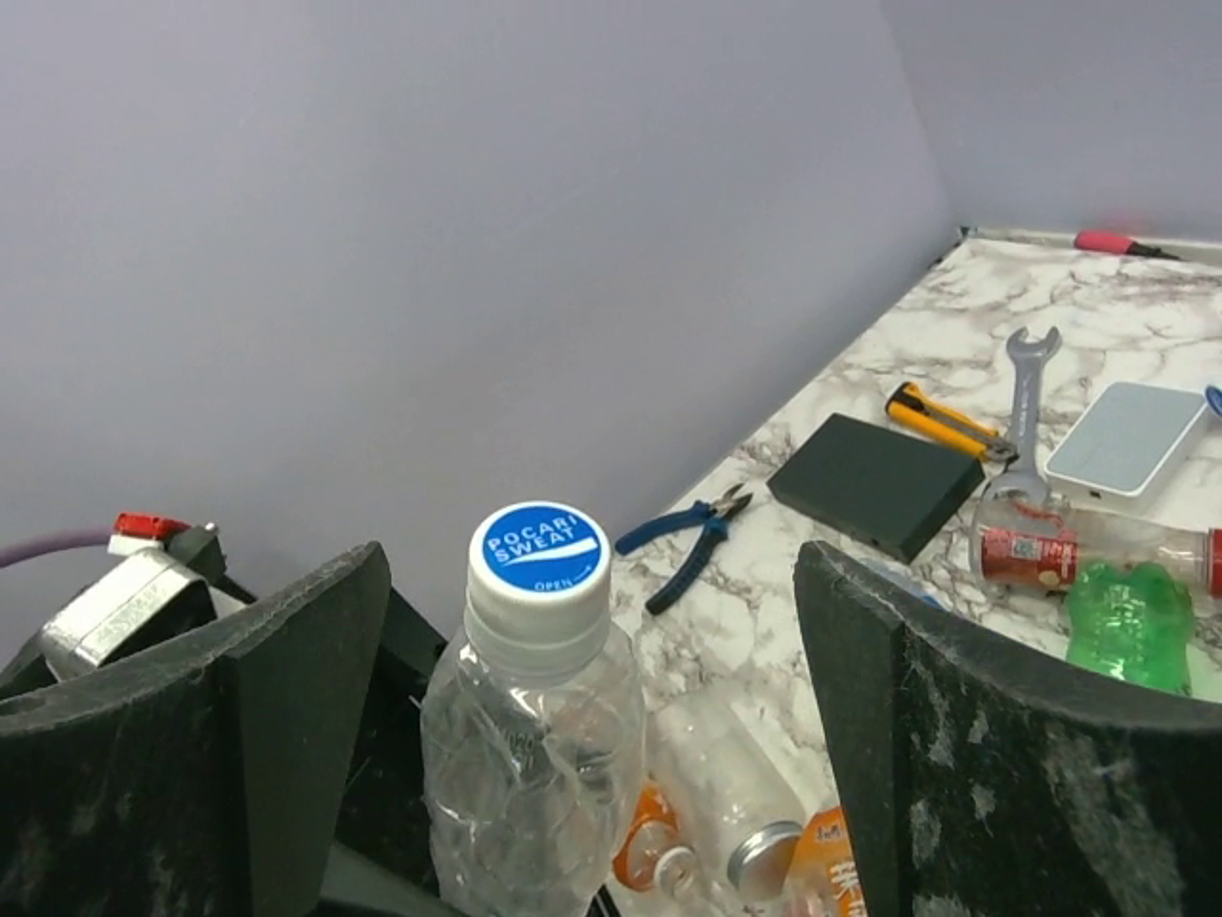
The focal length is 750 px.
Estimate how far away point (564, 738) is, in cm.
16.2
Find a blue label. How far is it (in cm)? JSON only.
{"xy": [541, 549], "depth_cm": 15.2}
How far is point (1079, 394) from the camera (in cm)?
60.7
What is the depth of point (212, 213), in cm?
57.0
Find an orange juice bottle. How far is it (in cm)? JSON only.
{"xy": [821, 883], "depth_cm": 40.8}
